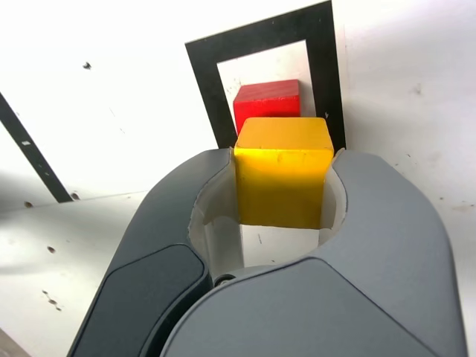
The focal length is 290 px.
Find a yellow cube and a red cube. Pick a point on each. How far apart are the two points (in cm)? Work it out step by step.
Yellow cube: pixel (283, 154), depth: about 11.1 cm
Red cube: pixel (275, 100), depth: about 16.9 cm
Gap in the image plane: about 3.7 cm
Depth gap = 16.9 - 11.1 = 5.8 cm
Straight-line distance = sqrt(gap in the image plane^2 + depth gap^2) = sqrt(3.7^2 + 5.8^2) = 6.9 cm
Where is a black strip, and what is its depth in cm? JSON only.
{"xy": [58, 187], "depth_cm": 29.1}
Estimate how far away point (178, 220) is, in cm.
8.3
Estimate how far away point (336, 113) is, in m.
0.207
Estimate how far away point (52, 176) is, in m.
0.284
